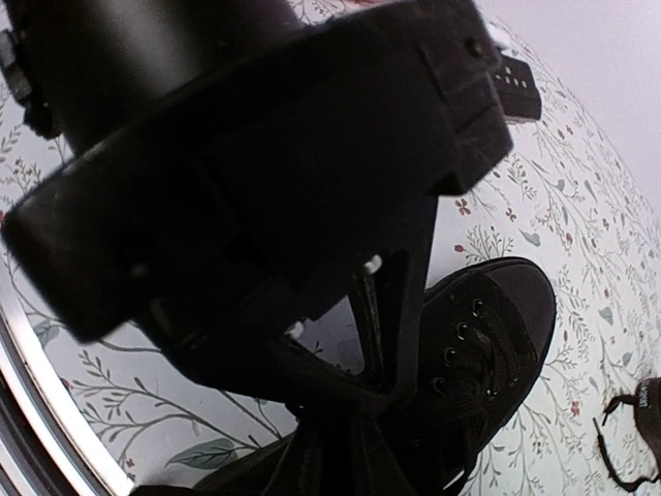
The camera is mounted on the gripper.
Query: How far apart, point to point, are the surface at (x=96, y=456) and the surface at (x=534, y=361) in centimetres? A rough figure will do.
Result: 23
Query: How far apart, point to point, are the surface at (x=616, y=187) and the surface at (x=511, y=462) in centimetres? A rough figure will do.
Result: 42
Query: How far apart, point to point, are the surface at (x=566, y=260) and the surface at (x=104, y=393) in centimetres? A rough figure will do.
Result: 36
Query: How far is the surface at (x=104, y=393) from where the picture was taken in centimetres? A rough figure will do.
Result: 13
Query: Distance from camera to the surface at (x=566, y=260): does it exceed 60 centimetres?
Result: No.
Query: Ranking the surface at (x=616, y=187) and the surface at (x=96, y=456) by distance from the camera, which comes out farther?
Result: surface at (x=616, y=187)
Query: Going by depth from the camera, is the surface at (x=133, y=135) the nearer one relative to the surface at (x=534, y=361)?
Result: Yes.
